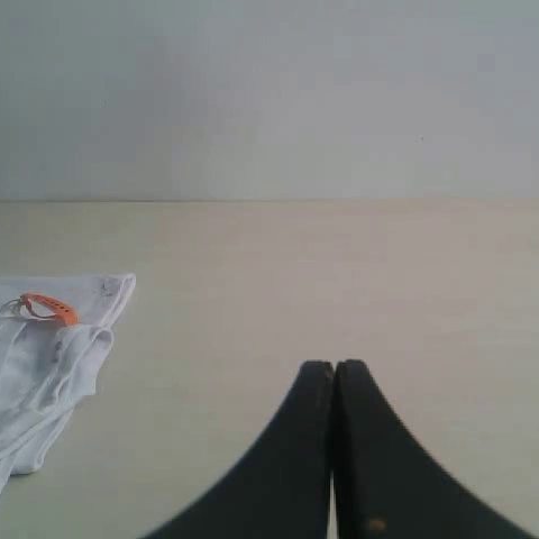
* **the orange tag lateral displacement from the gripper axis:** left by 8.2 inches
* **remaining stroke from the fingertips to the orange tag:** 11.6 inches
